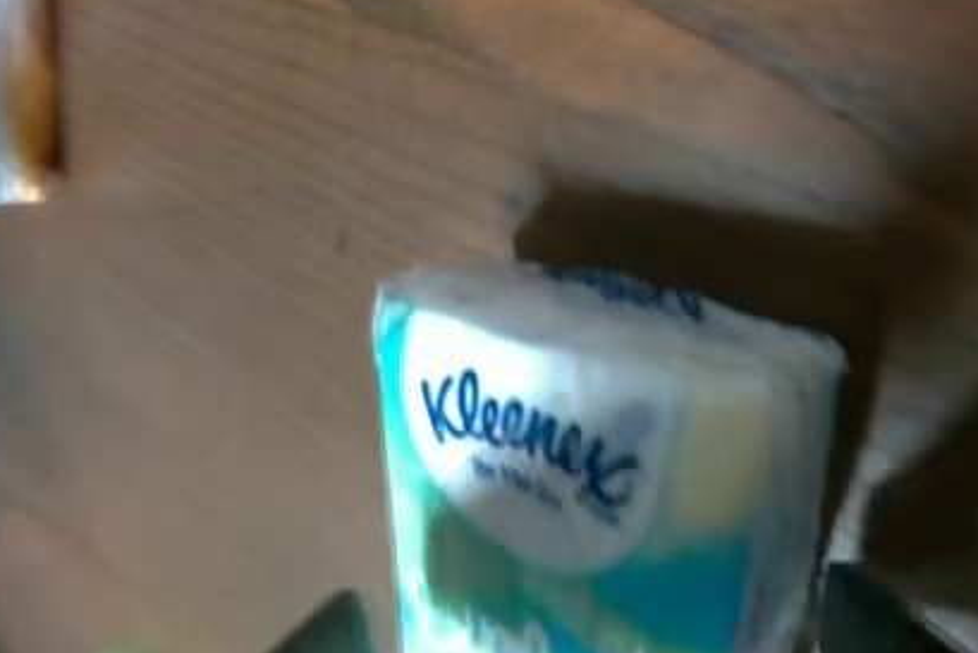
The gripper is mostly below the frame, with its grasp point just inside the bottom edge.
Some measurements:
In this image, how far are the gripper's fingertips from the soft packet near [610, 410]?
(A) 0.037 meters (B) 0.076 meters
A
